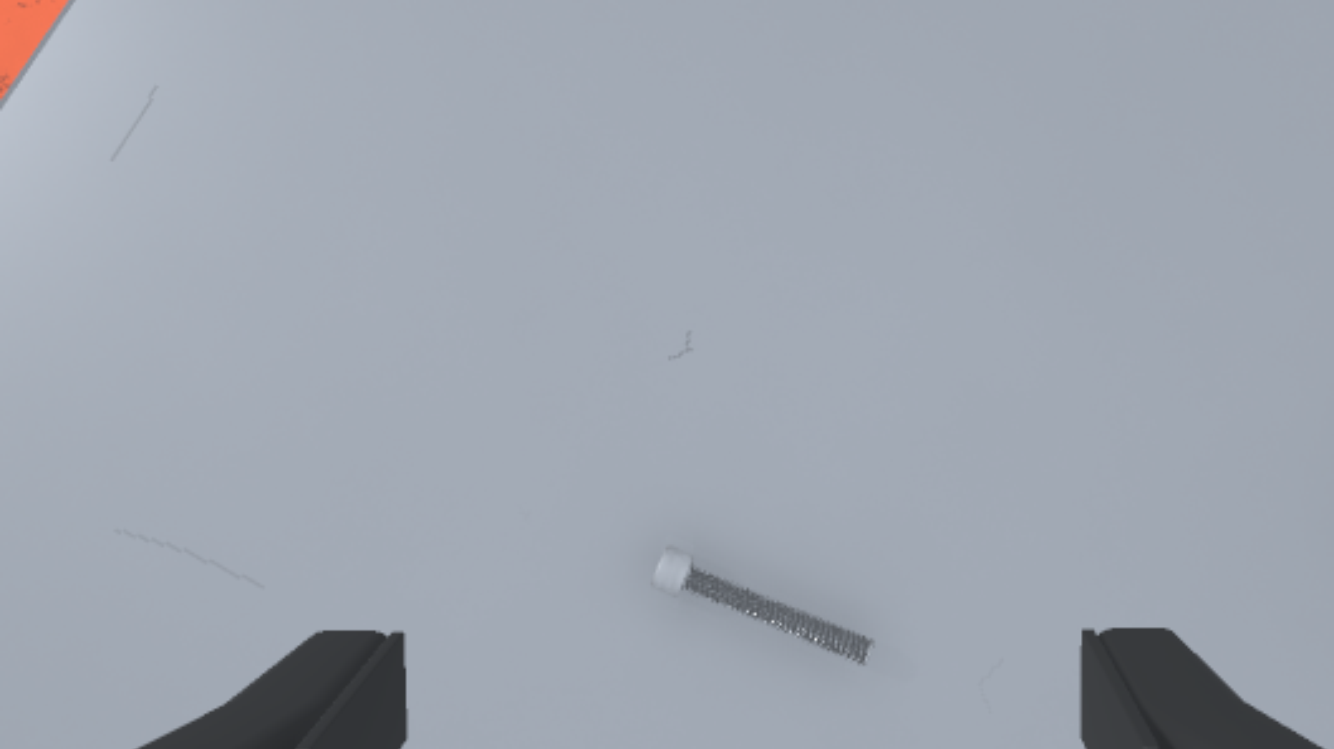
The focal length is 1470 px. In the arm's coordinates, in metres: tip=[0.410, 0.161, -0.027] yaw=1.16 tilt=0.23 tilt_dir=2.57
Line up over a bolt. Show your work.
Bolt: at (757, 606)
Going straight down, the gripper lands at: (747, 613)
Error right in the picture ≈ 0.001 m
Error up in the picture ≈ 0.002 m
Picture right, in the arm's axes = (cos(yaw), sin(yaw)) = (cos(1.16), sin(1.16)) = (0.399, 0.917)
Picture up, in the arm's axes = (-sin(yaw), cos(yaw)) = (-0.917, 0.399)
Move = error right × picture right + error up × picture up = 0.001 × (0.399, 0.917) + 0.002 × (-0.917, 0.399) = (-0.001, 0.002) m
Target = tip + move = (0.410, 0.161) + (-0.001, 0.002) = (0.409, 0.163) m
Distance to move = √((-0.001)² + 0.002²) = 0.002 m
Lined up before the move (within 0.02 m)? 0.002 < 0.02, so yes
